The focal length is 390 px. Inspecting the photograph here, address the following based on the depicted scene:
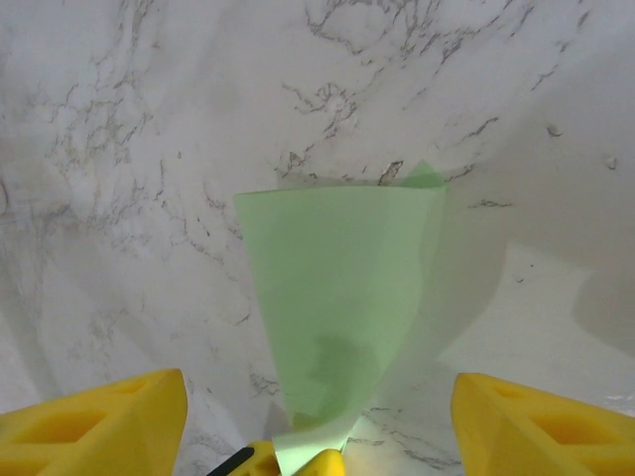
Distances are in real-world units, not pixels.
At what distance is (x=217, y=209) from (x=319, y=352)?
3.43 inches

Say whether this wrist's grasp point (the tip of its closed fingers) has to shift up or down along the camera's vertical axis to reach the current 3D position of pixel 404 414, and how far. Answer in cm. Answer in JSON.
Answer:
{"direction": "down", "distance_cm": 3.2}

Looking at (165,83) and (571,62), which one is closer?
(571,62)

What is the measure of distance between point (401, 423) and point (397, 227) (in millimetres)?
82

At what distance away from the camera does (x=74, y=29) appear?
249mm

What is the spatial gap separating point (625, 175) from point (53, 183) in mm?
420

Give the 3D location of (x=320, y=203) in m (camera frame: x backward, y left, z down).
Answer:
(-0.144, -0.001, -0.014)

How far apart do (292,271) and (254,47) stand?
0.091m

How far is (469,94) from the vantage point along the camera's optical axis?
0.107 m

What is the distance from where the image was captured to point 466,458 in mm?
86

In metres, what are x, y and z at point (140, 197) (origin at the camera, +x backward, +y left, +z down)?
(-0.251, 0.114, -0.028)

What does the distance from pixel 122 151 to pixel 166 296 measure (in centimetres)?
9.9

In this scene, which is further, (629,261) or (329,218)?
(329,218)

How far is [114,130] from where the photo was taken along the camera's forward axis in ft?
0.822

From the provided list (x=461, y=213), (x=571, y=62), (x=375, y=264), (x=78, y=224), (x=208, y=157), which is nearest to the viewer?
(x=571, y=62)

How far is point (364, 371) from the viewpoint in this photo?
160mm

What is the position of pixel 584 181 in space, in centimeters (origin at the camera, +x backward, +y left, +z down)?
(-9.5, -6.6, -1.5)

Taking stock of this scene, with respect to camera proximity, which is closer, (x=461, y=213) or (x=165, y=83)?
(x=461, y=213)

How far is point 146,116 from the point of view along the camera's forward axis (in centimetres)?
22.0

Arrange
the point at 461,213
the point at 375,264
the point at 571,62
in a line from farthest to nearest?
1. the point at 375,264
2. the point at 461,213
3. the point at 571,62

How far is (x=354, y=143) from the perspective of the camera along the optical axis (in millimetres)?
135

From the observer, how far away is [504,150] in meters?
0.105

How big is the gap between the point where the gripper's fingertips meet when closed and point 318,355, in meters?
0.081

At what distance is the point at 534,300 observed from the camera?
0.360 feet

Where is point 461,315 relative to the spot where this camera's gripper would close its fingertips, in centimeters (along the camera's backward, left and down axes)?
(-3.3, -4.6, -1.2)

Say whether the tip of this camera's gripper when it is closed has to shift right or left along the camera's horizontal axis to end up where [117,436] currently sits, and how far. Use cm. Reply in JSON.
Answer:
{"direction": "left", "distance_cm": 3.4}
